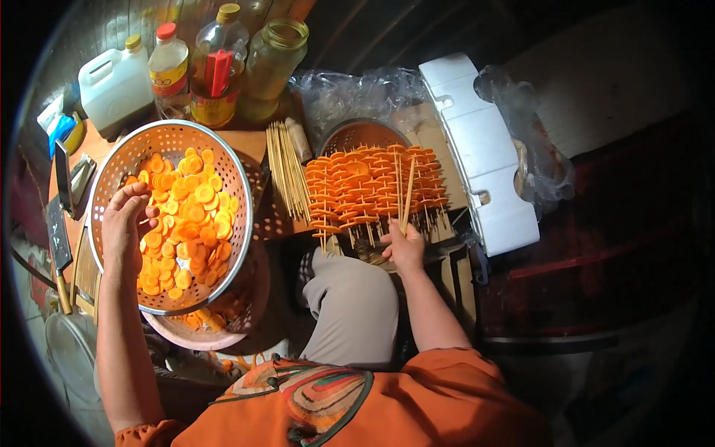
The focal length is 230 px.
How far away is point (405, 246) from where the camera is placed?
43.6 centimetres

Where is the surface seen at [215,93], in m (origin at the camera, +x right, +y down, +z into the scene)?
(-0.266, -0.222, 0.316)

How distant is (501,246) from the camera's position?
502 millimetres

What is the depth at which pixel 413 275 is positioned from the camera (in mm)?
411

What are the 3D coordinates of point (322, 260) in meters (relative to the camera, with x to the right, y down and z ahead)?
(-0.094, 0.113, 0.558)

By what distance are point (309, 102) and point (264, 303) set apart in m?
0.56

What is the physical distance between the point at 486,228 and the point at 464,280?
36.8 centimetres

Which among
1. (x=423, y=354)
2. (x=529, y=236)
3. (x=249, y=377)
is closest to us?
(x=249, y=377)

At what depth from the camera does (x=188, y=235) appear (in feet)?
1.14

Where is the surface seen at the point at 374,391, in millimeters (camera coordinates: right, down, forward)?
(15, 186, 189)

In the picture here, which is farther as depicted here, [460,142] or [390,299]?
[460,142]

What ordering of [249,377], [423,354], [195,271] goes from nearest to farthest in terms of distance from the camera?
[249,377]
[423,354]
[195,271]

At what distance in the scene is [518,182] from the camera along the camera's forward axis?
0.49 m

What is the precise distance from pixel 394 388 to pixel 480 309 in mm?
1299

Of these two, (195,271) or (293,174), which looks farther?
(293,174)

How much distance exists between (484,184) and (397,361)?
464mm

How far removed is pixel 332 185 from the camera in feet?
1.66

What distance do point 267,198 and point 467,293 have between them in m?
0.78

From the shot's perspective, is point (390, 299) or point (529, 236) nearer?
point (390, 299)

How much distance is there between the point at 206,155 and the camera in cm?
37.2

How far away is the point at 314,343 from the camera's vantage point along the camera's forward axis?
14.91 inches

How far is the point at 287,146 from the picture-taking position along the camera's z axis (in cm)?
51.3

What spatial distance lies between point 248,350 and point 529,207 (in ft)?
3.02
